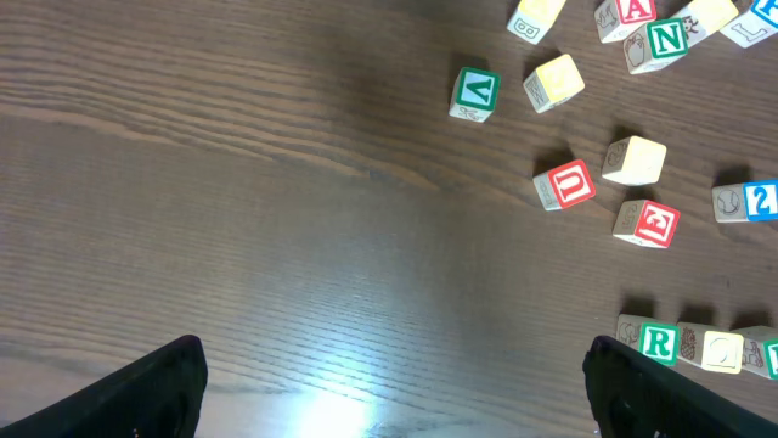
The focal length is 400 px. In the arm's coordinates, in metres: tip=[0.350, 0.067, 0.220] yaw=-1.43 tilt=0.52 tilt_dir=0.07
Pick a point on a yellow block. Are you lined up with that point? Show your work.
Yellow block: at (557, 72)
Where the gripper would land: (379, 278)
Gap right in the picture ≈ 0.133 m
Gap up in the picture ≈ 0.159 m
Picture right, in the arm's axes = (cos(yaw), sin(yaw)) = (cos(-1.43), sin(-1.43)) = (0.140, -0.990)
Picture up, in the arm's axes = (-sin(yaw), cos(yaw)) = (0.990, 0.140)
Move = gap right * picture right + gap up * picture up = 0.133 * (0.140, -0.990) + 0.159 * (0.990, 0.140) = (0.176, -0.109) m
Goal = tip + move = (0.350, 0.067) + (0.176, -0.109) = (0.526, -0.042) m
Distance to move = sqrt(0.176^2 + (-0.109)^2) = 0.207 m
Lined up (within 0.02 m)? 0.207 >= 0.02, so no
